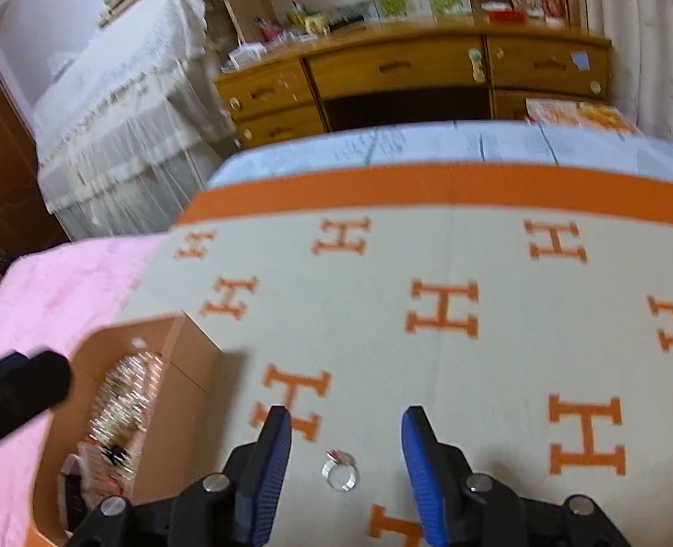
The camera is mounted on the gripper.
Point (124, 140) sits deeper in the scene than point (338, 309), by 93 cm.
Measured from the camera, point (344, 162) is 40 cm away.
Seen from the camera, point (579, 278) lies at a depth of 20 cm.
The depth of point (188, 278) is 33 cm.
